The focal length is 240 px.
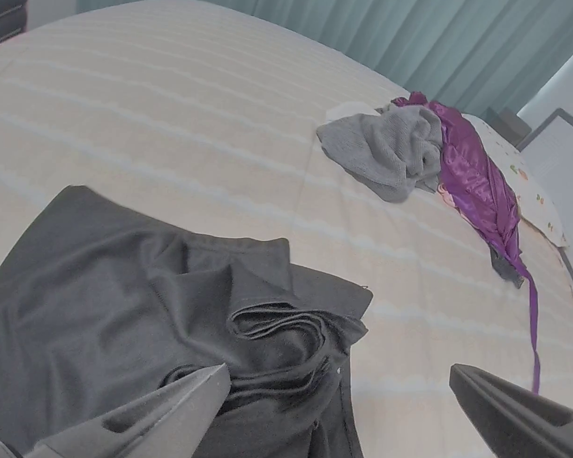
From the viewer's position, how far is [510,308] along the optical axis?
0.280m

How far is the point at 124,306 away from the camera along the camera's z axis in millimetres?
146

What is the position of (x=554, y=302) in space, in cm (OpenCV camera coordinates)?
(64.0, 16.7, 34.6)

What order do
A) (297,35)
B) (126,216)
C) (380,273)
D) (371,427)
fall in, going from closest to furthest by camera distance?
(371,427) → (126,216) → (380,273) → (297,35)

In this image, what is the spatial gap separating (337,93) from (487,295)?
54.3cm

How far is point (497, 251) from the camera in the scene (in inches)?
13.68

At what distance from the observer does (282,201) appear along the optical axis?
0.872 feet

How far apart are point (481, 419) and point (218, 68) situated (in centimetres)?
57.8

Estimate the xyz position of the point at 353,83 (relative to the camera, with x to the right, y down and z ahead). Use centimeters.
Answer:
(18.9, -45.8, 68.0)

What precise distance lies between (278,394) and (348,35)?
158.6 cm

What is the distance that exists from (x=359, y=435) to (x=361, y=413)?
1.8 cm

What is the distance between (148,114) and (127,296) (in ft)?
0.823

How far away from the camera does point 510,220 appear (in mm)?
352

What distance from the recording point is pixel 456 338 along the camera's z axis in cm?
21.8

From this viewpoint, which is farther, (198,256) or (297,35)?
(297,35)

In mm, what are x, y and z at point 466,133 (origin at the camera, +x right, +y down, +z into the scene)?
(326, -192, 364)

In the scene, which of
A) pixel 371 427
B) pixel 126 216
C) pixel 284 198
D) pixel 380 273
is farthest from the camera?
pixel 284 198

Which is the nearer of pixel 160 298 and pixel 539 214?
pixel 160 298

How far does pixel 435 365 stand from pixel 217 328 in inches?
8.31

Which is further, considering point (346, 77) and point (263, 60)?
point (346, 77)

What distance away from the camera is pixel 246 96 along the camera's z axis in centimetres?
39.2

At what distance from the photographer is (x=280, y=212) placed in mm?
256

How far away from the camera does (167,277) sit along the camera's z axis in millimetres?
162
